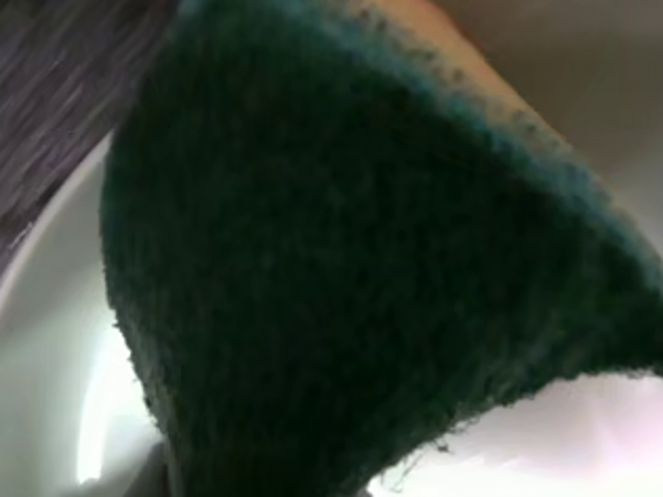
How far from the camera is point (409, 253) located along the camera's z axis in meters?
0.079

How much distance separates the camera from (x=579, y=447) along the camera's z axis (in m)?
0.118

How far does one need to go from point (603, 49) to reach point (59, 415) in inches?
3.91

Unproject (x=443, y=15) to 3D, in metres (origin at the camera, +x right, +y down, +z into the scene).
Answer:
(0.014, -0.031, 0.093)

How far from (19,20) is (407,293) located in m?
0.060

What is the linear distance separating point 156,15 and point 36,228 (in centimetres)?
3.5

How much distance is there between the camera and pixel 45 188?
9.1cm

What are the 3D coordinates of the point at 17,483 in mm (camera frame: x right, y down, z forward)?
(-55, 41, 113)

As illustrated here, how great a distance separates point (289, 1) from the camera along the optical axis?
81mm

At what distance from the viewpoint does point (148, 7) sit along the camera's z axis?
0.084 m

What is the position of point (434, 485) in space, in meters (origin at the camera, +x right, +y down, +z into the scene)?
(0.016, 0.039, 0.117)

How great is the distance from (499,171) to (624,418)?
5.8 cm

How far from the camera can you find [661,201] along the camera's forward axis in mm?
105

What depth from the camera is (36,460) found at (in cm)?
11.2

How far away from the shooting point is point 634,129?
0.335 ft

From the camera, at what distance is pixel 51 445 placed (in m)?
0.111
